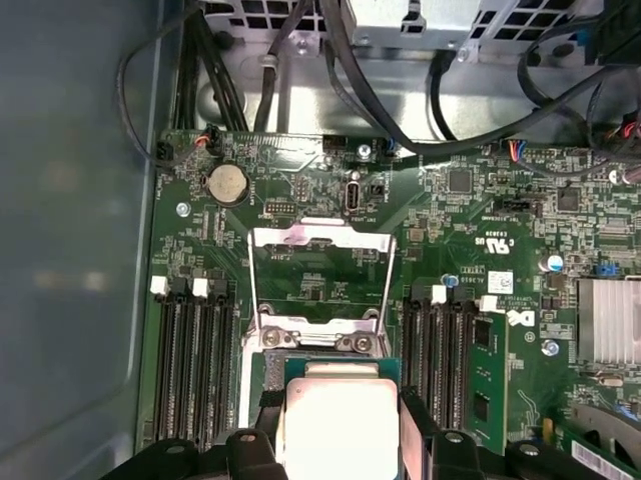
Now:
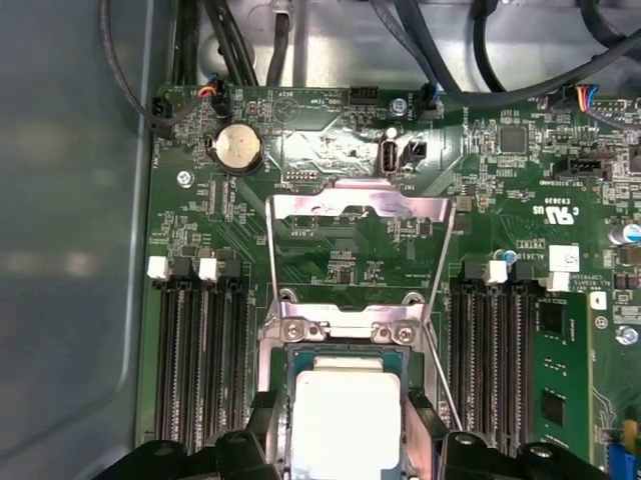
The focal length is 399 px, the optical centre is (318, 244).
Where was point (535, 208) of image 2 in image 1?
[477, 239]
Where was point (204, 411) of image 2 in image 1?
[195, 404]
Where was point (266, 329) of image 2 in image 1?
[248, 337]
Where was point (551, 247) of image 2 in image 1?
[489, 273]
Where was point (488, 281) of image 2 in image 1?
[431, 302]
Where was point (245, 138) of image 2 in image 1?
[234, 177]
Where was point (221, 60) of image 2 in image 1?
[216, 105]
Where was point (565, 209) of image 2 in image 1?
[502, 241]
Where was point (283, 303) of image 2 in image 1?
[263, 315]
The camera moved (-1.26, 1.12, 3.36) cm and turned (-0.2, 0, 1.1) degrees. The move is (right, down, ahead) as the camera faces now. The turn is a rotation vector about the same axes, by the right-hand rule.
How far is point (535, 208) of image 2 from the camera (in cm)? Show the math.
Match in image 1: (477, 239)
Lens distortion: small
Corrected for the turn = (477, 239) rotated by (0.2, 0, -1.1) degrees = (477, 235)
Disparity in x = 477 − 535 = -58 px
Pixels from centre = 477 − 318 = 159 px
Depth = (focal length × move right − pixels from centre × move ahead) ÷ disparity = (399 × (-1.26) − 159 × 3.36) ÷ (-58) = (-502.74 − 534.24) ÷ (-58) = -1036.98 ÷ (-58) = 17.9 cm
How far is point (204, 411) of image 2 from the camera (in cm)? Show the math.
Match in image 1: (195, 404)
Lens distortion: small
Corrected for the turn = (195, 404) rotated by (0.2, 0, -1.1) degrees = (198, 405)
Disparity in x = 198 − 204 = -6 px, too small to triangulate
Depth by eye ≈ 16.8 cm
